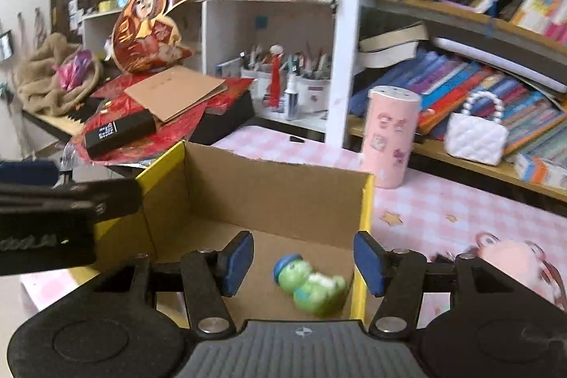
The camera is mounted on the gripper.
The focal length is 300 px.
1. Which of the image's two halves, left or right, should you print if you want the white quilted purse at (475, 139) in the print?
right
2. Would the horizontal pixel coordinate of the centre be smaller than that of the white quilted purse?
yes
